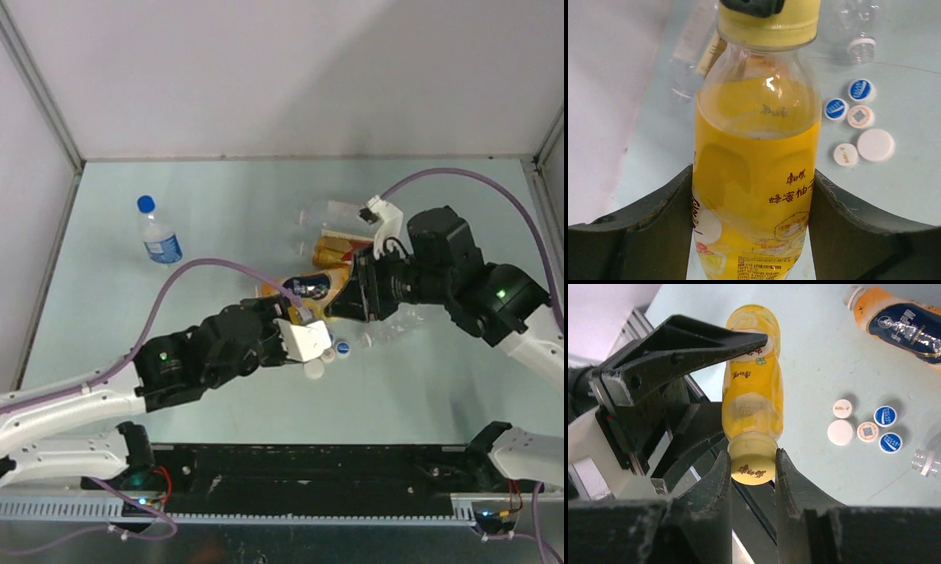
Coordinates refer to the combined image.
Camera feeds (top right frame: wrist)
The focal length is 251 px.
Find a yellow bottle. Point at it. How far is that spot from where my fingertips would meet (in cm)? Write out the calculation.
Where the fingertips would meet: pixel (754, 170), depth ≈ 14.9 cm
Yellow bottle: pixel (757, 146), depth ≈ 9.1 cm
Forward = object depth − fingertip depth = 9.1 − 14.9 = -5.8 cm
Right of the fingertips ≈ 0.2 cm
Down from the fingertips ≈ -1.6 cm
Total distance = √(forward² + right² + down²) = √((-5.8)² + 0.2² + (-1.6)²) = 6.0 cm
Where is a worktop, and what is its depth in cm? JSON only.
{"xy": [929, 199], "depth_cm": 26.1}
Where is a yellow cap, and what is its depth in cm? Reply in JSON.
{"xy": [768, 28], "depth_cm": 7.3}
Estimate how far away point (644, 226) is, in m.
0.07
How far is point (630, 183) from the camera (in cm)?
62.3
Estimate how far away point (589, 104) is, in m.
0.57
